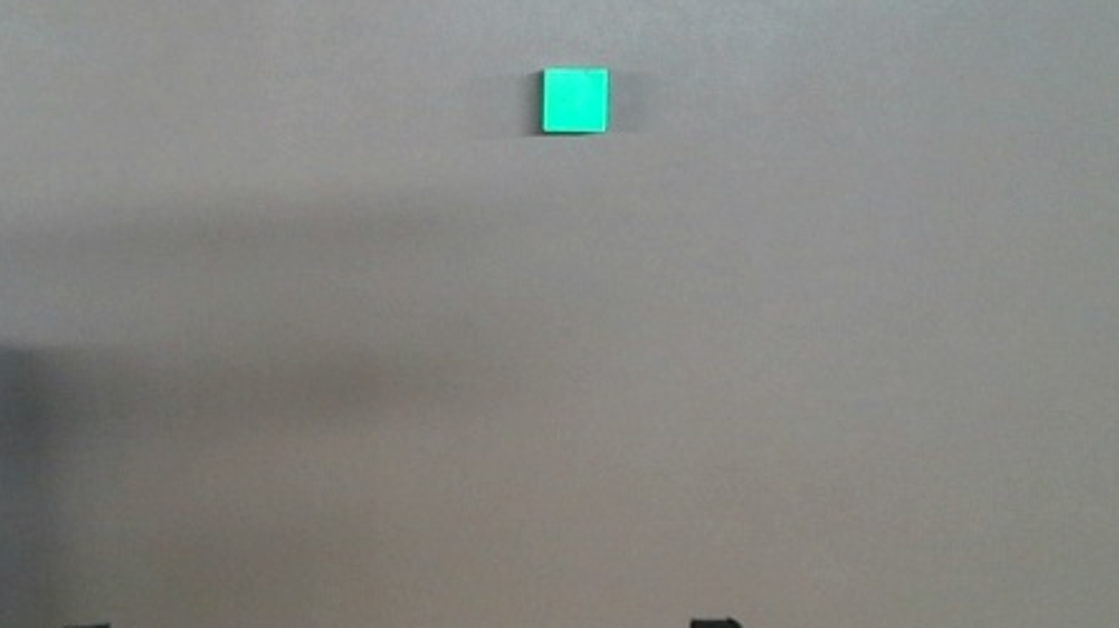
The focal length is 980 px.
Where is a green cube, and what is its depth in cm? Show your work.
Location: (575, 89)
Edge pixels: (543, 101), (606, 101)
Apparent size = 606 − 543 = 63 px
True size ≈ 3.6 cm
Distance = focal length × true size / apparent size = 980 × 3.6 / 63 = 56.0 cm
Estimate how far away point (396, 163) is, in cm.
59.3
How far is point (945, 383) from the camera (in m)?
0.610
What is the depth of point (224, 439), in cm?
63.4
